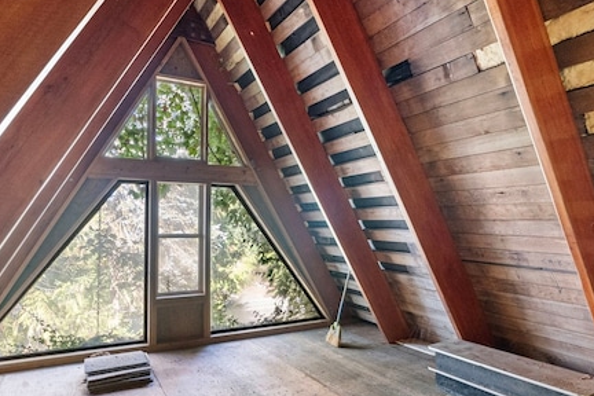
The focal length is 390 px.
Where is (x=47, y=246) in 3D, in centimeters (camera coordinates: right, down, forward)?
(-224, 45, 358)

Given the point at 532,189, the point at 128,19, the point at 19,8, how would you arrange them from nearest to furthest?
1. the point at 19,8
2. the point at 128,19
3. the point at 532,189

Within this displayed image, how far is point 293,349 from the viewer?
389cm

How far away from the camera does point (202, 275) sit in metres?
4.19

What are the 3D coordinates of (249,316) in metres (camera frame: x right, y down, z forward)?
(-0.54, 1.39, 4.47)

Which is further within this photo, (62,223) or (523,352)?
(62,223)

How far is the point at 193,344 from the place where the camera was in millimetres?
4045

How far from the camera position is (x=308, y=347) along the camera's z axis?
13.0 feet

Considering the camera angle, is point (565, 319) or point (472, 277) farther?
point (472, 277)

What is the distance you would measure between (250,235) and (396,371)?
218cm

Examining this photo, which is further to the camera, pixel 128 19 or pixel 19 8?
pixel 128 19

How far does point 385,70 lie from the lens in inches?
102

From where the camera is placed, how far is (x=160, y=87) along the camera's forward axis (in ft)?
13.7

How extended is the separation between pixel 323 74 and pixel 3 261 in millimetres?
2730

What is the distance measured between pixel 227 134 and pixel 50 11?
12.2 ft

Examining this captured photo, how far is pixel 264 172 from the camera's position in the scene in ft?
14.4

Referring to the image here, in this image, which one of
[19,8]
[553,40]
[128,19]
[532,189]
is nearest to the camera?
[19,8]

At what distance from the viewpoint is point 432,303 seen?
3615 millimetres

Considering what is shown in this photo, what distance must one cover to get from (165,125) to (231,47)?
1064 mm

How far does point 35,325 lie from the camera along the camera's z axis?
11.7 ft

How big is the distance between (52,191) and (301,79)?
2.04m

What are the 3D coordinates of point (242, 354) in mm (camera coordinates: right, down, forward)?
(-532, 1553, 3787)

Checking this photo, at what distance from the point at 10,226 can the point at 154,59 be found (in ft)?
11.3
